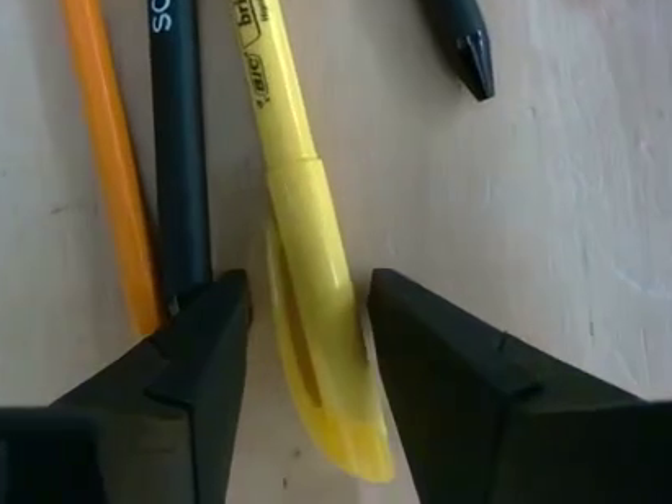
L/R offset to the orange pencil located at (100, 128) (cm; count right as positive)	-4.0
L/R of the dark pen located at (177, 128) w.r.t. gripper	left
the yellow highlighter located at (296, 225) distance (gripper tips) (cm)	2.9
